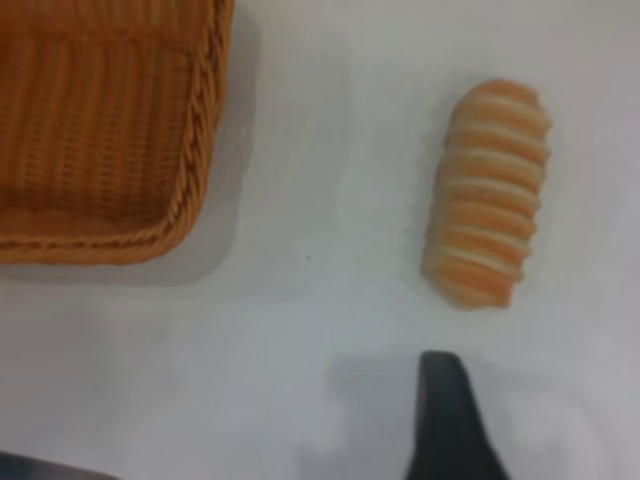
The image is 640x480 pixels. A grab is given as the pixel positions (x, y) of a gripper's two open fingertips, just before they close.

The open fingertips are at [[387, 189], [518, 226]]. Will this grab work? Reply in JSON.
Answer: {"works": false, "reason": "finger_hits_object"}

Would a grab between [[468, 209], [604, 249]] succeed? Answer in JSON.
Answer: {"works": false, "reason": "finger_hits_object"}

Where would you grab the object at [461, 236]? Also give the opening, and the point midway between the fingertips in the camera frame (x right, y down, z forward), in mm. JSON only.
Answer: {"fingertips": [[417, 182], [549, 213]], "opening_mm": 84, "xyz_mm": [106, -30, 384]}

